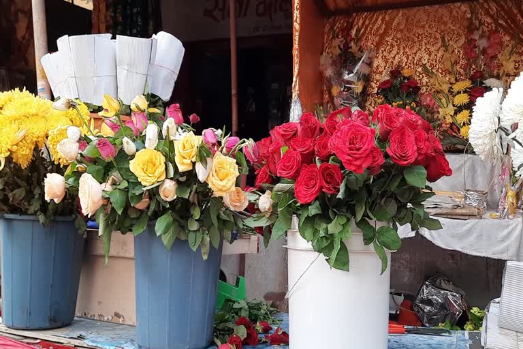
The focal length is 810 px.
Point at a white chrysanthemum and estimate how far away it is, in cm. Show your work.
Position in the image: (487, 126)
Edge pixels: (485, 161), (489, 91)
Span in pixels = sqrt((489 - 485)^2 + (161 - 91)^2) = 70 px
Actual span: about 17.0 cm
Depth = focal length * actual span / span in pixels = 810 * 17.0 / 70 = 196.7 cm
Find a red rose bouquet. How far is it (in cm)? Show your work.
Position in the image: (349, 178)
Edge pixels: (251, 198), (445, 159)
Span in pixels = sqrt((445 - 251)^2 + (198 - 159)^2) = 198 px
Actual span: about 47.2 cm
Depth = focal length * actual span / span in pixels = 810 * 47.2 / 198 = 193.1 cm
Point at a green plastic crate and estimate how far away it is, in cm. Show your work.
Position in the image: (230, 292)
Edge pixels: (216, 300), (244, 283)
Span in pixels = sqrt((244 - 216)^2 + (300 - 283)^2) = 33 px
Actual span: about 10.3 cm
Depth = focal length * actual span / span in pixels = 810 * 10.3 / 33 = 252.8 cm
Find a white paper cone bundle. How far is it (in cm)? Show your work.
Position in the image: (166, 65)
Edge pixels: (162, 99), (170, 34)
Span in pixels = sqrt((170 - 162)^2 + (99 - 34)^2) = 65 px
Actual span: about 22.5 cm
Depth = focal length * actual span / span in pixels = 810 * 22.5 / 65 = 280.4 cm
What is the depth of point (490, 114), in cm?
196.8
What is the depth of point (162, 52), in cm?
276.6
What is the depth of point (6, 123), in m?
2.201
